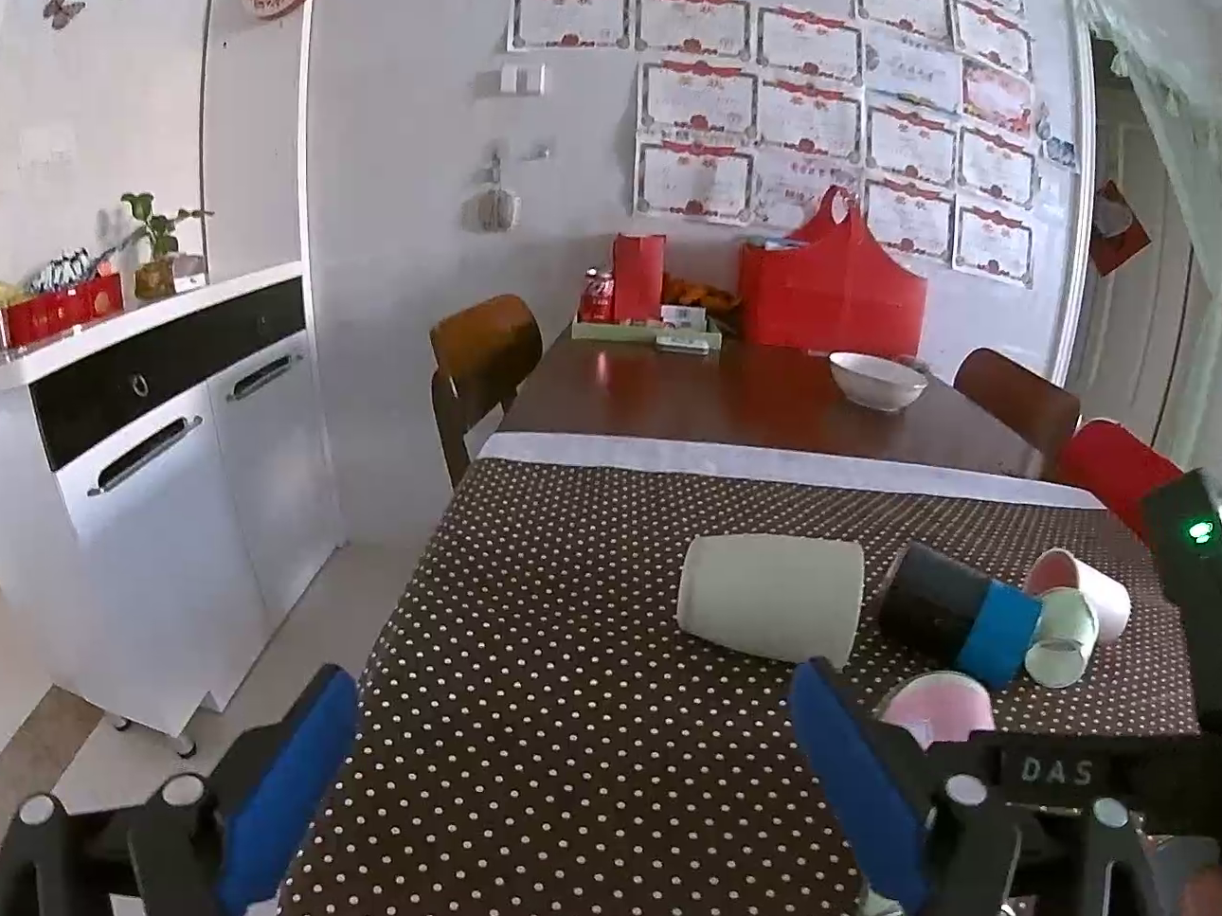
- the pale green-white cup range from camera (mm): 322
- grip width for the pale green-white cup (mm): 76
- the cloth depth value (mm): 307
